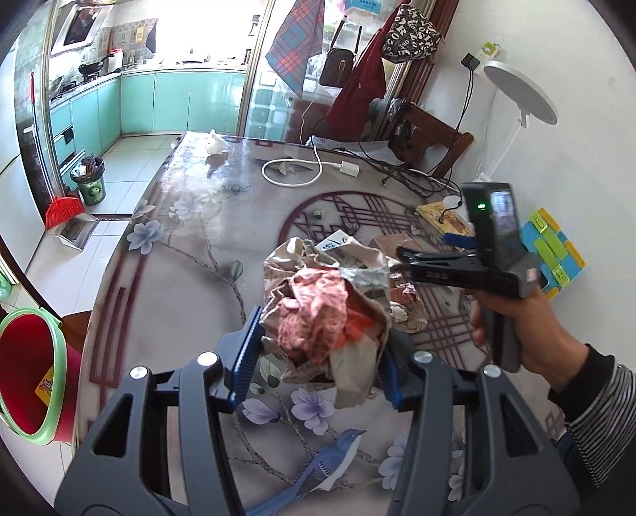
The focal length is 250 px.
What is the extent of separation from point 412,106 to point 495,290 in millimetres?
1019

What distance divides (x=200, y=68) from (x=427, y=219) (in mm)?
2423

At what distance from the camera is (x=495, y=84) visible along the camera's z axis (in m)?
0.296

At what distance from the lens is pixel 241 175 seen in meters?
0.450

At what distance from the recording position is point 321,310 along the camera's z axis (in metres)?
0.086

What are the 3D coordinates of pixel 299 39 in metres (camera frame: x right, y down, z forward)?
(-0.069, -0.831, 0.701)

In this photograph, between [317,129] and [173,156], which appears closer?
[173,156]

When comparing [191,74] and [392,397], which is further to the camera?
[191,74]

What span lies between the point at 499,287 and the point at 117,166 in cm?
242.6

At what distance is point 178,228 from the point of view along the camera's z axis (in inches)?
12.46

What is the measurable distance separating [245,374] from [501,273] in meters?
0.220

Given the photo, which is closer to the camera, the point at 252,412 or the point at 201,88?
the point at 252,412

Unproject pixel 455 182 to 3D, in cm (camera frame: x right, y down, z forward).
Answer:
(50.3, -24.4, 76.7)

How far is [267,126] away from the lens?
3.469ft

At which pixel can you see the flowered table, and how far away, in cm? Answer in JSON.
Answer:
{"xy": [178, 302], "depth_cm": 24.2}

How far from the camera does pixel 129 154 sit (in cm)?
166.0

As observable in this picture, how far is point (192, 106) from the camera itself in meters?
1.924

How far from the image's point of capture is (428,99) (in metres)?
0.878
